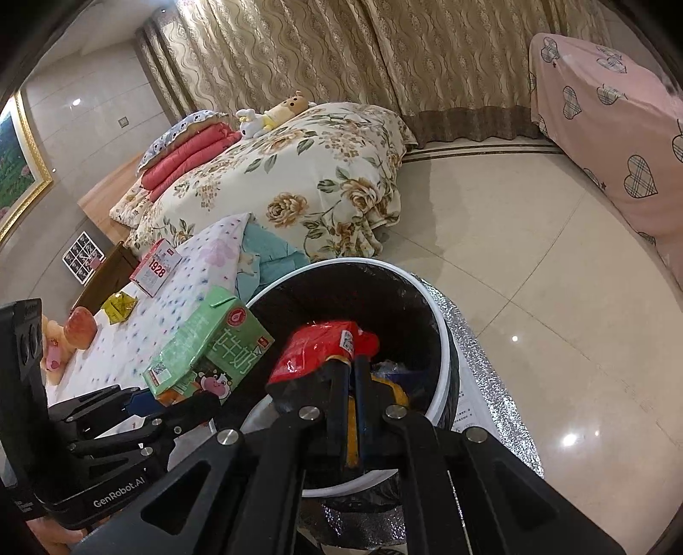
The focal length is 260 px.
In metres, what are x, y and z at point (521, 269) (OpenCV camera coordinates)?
(0.557, -0.076, 0.703)

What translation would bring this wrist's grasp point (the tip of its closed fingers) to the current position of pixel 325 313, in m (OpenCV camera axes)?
(-0.024, -0.015, 0.148)

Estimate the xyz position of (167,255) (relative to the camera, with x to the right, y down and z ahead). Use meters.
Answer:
(-0.287, -0.059, 0.347)

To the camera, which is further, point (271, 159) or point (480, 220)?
point (480, 220)

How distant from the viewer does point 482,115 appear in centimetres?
129.2

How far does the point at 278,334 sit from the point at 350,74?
179.5 centimetres

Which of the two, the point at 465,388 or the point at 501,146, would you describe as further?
the point at 501,146

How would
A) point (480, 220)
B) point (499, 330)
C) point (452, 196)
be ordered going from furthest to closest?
point (452, 196)
point (480, 220)
point (499, 330)

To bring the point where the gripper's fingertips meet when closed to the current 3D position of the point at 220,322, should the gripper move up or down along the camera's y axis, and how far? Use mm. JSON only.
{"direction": "up", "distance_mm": 19}

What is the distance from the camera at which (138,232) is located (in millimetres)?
1116

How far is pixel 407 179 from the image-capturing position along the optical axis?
129.2 centimetres

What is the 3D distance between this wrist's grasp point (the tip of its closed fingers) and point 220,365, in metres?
0.08

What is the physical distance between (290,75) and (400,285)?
1942 mm

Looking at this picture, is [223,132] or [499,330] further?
[223,132]

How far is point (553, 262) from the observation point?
26.36 inches

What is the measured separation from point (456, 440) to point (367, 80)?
191.6 cm

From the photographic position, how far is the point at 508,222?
0.86 meters

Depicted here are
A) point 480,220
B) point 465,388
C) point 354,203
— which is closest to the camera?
point 465,388

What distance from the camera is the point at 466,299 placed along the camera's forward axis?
2.326ft

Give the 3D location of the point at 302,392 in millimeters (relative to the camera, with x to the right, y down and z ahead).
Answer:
(-19, 43, 105)

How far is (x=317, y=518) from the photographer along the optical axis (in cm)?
29.1

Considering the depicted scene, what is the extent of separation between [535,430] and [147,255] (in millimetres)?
831

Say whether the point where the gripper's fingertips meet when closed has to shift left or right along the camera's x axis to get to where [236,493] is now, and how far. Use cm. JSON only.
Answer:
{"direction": "left", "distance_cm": 3.1}

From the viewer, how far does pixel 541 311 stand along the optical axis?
59.0cm

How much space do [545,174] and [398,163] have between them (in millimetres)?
818

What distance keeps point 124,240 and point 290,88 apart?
1.52 metres

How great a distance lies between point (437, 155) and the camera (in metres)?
1.42
